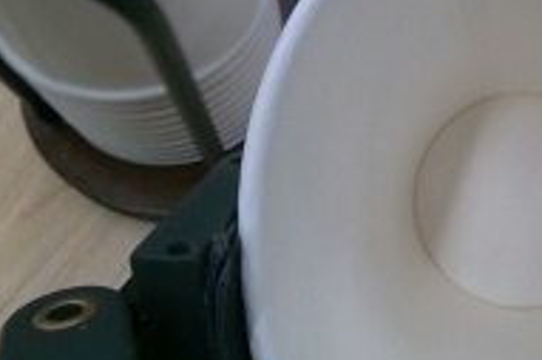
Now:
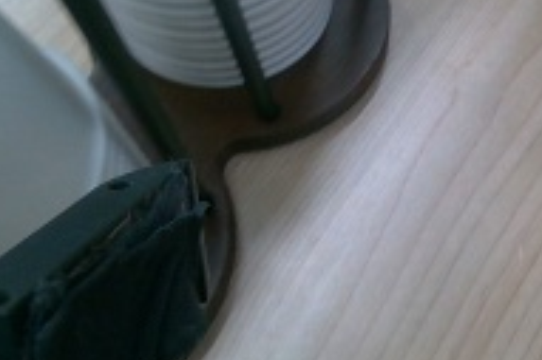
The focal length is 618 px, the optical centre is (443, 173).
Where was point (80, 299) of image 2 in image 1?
on the gripper
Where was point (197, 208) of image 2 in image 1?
on the gripper
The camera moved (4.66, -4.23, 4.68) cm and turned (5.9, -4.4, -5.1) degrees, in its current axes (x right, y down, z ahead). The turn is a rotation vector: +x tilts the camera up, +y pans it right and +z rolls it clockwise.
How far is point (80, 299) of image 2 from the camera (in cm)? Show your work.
Same point in image 1: it moves with the camera, so can't triangulate
Estimated depth: about 6.3 cm
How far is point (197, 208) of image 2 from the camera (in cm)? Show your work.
Same point in image 1: it moves with the camera, so can't triangulate
Estimated depth: about 8.6 cm
